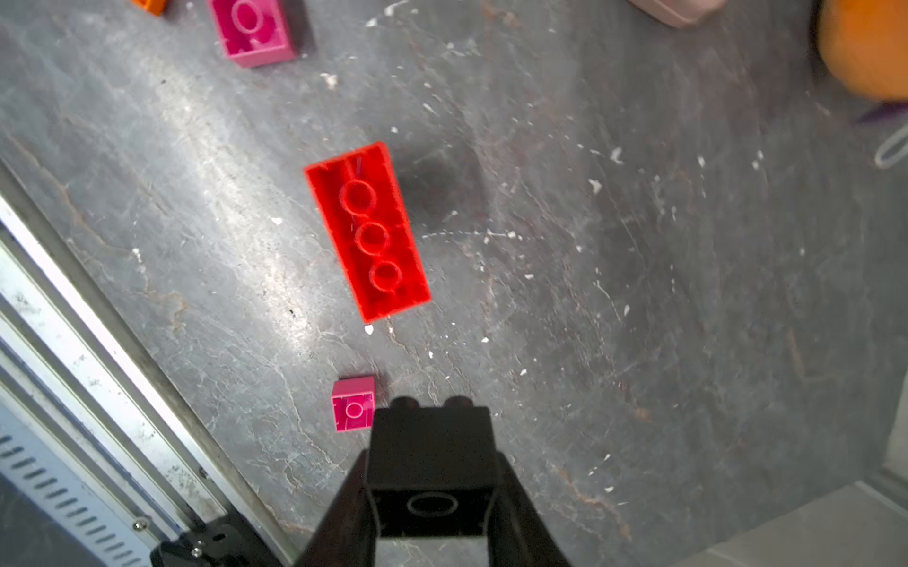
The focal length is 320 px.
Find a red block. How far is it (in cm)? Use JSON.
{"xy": [354, 182], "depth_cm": 12.2}
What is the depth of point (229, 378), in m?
0.24
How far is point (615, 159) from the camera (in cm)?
23.6
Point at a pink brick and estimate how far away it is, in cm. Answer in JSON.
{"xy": [250, 22], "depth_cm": 16.4}
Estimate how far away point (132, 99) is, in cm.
18.1
